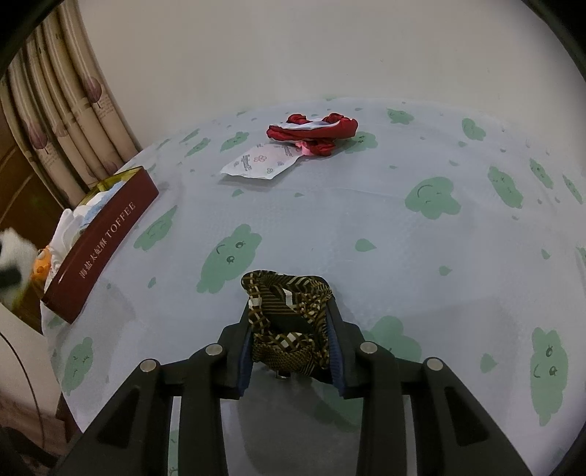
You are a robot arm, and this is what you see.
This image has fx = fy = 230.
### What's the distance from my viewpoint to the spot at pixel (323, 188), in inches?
7.8 in

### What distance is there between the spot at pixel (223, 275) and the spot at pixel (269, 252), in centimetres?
3.7 cm

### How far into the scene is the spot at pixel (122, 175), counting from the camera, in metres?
0.279 m

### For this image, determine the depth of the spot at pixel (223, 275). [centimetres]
15.7 cm

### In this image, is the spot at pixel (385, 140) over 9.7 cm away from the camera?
yes

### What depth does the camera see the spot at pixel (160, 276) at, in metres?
0.171 m

